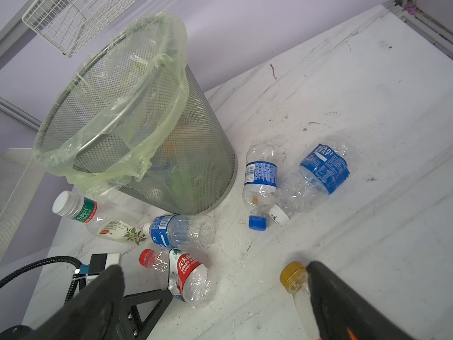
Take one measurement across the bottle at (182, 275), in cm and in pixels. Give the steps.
True span ≈ 16.5 cm
Opposite edges: (143, 250), (213, 296)
Span in pixels = √((213 − 143)² + (296 − 250)²) = 84 px
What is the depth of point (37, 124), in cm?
75.3
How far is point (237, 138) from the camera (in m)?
0.488
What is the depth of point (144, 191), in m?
0.304
